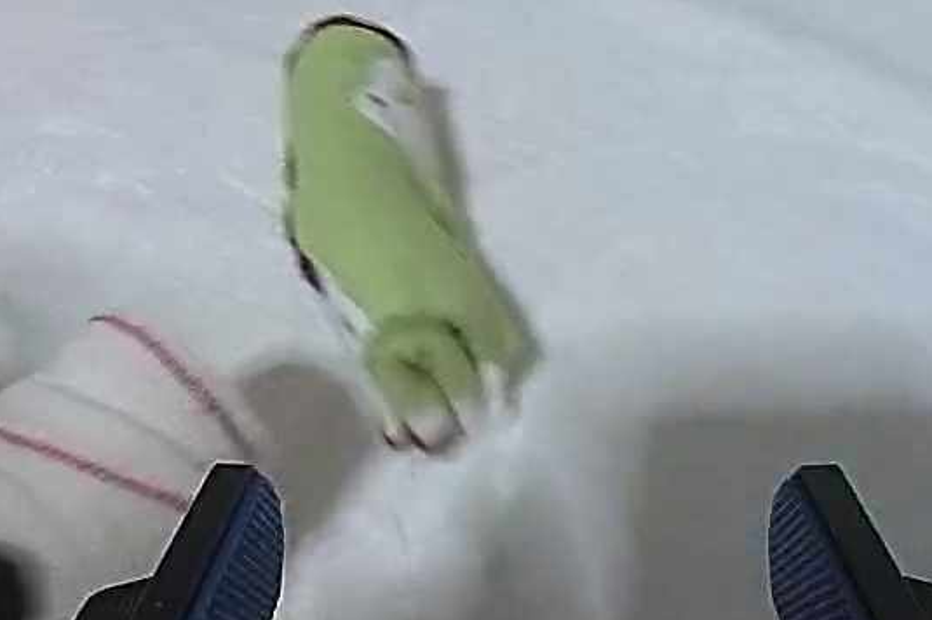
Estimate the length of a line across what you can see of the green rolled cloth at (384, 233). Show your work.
True size ≈ 4.2 cm
Endpoints: (298, 267), (467, 202)
Size in the image = √((467 - 298)² + (267 - 202)²) = 181 px
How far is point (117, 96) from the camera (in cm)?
35.1
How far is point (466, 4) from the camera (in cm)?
38.2
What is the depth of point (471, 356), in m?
0.235
